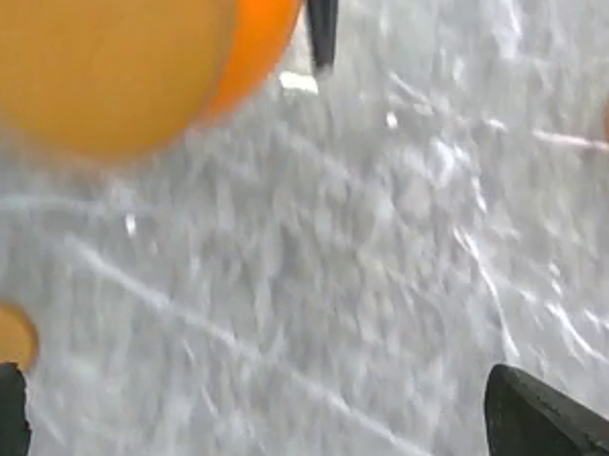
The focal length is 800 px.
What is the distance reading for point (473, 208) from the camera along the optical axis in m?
0.429

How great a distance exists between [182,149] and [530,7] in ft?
0.632

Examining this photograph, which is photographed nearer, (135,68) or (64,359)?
(135,68)

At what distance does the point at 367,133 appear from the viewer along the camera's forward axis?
16.39 inches

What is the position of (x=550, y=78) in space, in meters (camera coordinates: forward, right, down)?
(0.428, 0.129, -0.078)

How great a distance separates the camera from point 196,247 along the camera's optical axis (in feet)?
1.342

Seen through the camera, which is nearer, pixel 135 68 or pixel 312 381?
pixel 135 68

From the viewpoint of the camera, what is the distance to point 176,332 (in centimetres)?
41.2

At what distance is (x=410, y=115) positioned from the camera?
41.9cm

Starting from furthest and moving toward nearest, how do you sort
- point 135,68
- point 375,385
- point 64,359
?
1. point 375,385
2. point 64,359
3. point 135,68

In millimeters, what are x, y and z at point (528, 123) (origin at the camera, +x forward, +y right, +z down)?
(429, 117, -55)

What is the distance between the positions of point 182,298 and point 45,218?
0.079 meters

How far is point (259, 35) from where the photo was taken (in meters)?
0.140

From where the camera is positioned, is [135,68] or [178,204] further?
[178,204]

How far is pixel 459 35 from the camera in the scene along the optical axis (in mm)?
418

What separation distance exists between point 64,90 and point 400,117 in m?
0.322

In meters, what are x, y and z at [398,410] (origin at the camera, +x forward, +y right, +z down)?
(0.436, 0.051, 0.100)

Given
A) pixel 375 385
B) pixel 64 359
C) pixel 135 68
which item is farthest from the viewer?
pixel 375 385

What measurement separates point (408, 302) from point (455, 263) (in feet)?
0.107

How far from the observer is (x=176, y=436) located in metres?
0.418

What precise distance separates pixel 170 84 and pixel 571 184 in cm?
36.5

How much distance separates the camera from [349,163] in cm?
41.7
